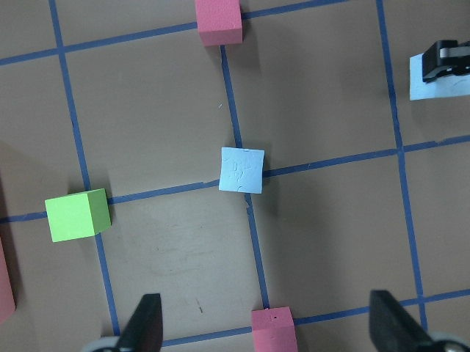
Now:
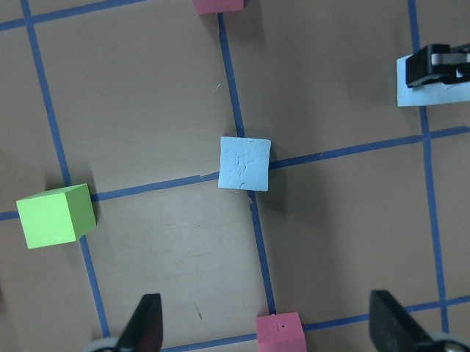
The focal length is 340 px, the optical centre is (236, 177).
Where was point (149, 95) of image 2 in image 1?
[161, 113]
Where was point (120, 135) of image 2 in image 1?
[135, 146]
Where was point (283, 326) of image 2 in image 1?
[275, 319]
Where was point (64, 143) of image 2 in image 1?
[87, 153]
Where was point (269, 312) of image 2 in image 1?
[263, 307]
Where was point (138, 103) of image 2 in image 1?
[151, 119]
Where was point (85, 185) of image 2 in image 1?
[103, 189]
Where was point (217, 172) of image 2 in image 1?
[217, 179]
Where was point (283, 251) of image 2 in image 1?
[276, 250]
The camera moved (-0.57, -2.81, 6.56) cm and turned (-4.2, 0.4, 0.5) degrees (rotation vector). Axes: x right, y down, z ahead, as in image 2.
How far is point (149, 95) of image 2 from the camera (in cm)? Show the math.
Same point in image 1: (161, 113)
Lens distortion: small
With the camera's turn undone = (161, 113) rotated by (4.2, -0.4, -0.5) degrees = (157, 87)
Disparity in x = 157 − 149 = 8 px, too small to triangulate
Depth ≈ 44.4 cm
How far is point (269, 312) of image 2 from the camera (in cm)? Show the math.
Same point in image 1: (263, 307)
Lens distortion: small
With the camera's turn undone = (263, 307) rotated by (4.2, -0.4, -0.5) degrees = (261, 279)
Disparity in y = 279 − 312 = -33 px
Pixels from centre = 279 − 177 = 102 px
Depth = (focal length × move down − pixels from centre × move ahead) / disparity = (340 × (-2.81) − 102 × 6.56) / (-33) = (-955.4 − 669.12) / (-33) = -1624.52 / (-33) = 49.2 cm
